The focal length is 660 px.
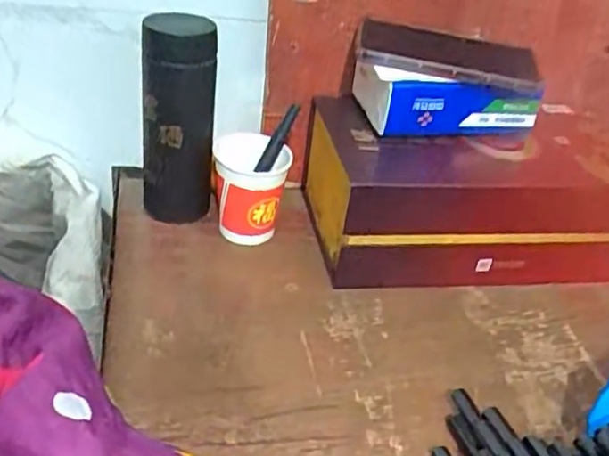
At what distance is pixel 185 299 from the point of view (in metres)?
0.552

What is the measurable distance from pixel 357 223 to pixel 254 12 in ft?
0.706

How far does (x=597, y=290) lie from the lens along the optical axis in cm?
62.2

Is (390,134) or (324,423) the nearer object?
(324,423)

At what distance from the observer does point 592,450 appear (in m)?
0.412

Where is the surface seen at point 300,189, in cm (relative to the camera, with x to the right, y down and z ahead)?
(-0.4, -4.1, 69.2)

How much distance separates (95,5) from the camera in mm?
588

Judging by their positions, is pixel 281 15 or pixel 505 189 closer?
pixel 505 189

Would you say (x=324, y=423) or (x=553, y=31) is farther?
(x=553, y=31)

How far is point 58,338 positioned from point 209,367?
7.95 inches

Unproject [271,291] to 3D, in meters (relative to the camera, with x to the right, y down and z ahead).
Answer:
(-0.029, 0.055, 0.574)

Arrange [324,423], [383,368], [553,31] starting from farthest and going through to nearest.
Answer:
[553,31] > [383,368] > [324,423]

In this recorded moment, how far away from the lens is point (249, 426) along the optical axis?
45.1 centimetres

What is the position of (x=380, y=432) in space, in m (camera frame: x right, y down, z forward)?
(0.053, 0.144, 0.462)

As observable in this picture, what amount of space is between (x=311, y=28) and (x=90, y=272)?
0.299 m

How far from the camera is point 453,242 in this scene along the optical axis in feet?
1.893

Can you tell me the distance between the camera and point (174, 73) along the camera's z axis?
563mm

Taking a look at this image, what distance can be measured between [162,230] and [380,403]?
26.9 cm

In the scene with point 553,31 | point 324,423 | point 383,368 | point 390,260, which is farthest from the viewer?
point 553,31

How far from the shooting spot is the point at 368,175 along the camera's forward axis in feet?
1.986

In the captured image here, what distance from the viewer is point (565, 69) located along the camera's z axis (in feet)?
2.378

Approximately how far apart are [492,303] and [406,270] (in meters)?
0.087

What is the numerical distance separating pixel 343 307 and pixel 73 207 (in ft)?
0.822
